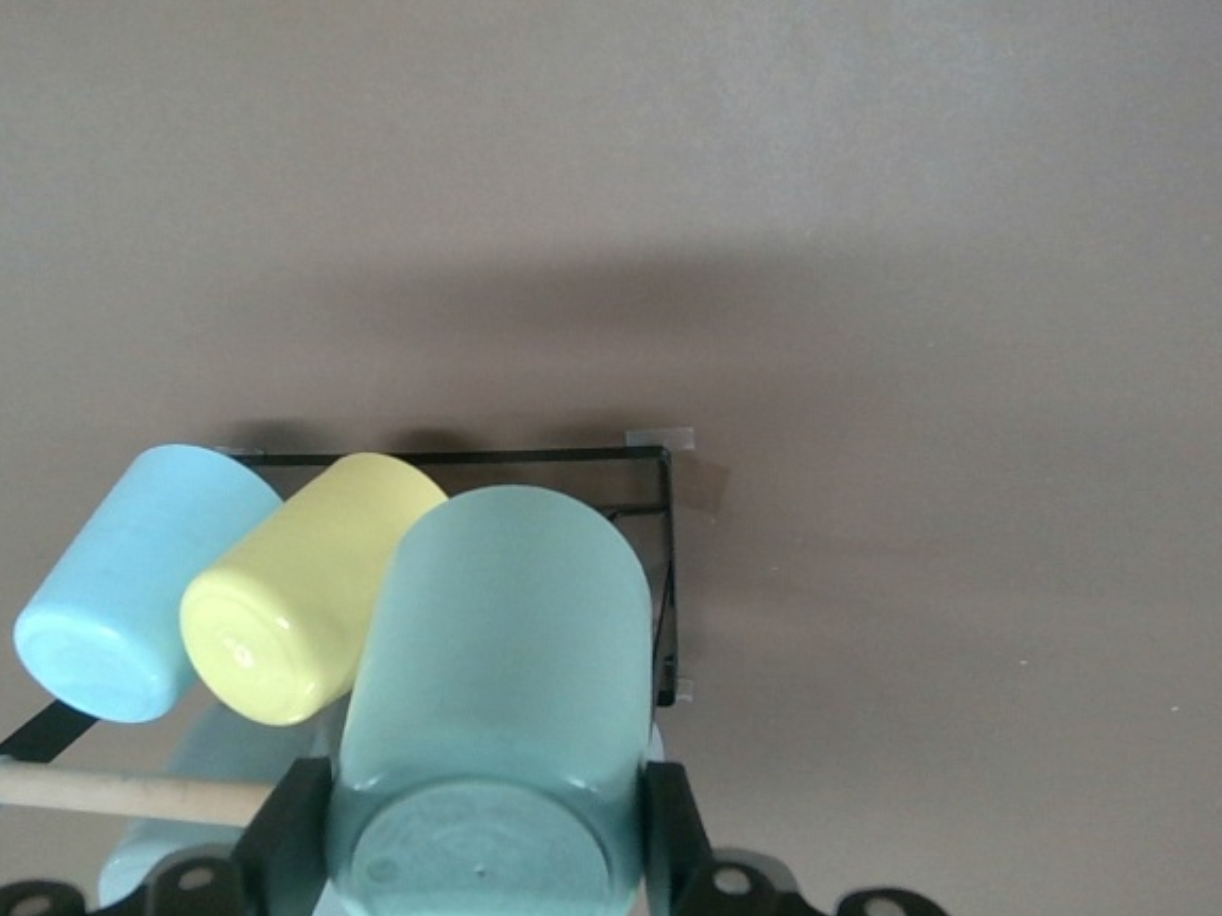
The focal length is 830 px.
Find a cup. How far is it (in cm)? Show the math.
Pixel: (491, 691)
Edges: (345, 722), (648, 741)
Size in pixels = √((648 - 345)² + (741 - 722)²) = 304 px
Physical size ≈ 5.5 cm
Depth = focal length × physical size / size in pixels = 830 × 5.5 / 304 = 15.0 cm
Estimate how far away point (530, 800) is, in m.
0.128
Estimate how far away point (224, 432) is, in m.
0.408
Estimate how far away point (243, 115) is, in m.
0.349
